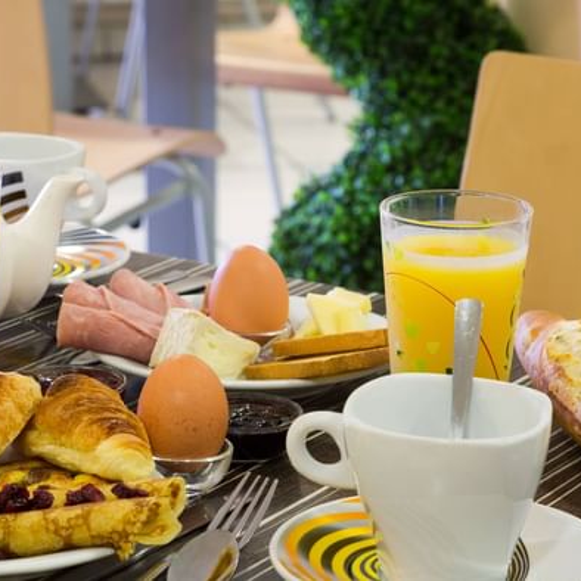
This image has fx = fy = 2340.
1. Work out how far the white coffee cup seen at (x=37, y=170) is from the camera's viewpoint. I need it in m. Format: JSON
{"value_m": 1.5}
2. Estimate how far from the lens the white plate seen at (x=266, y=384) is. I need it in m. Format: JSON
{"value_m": 1.3}
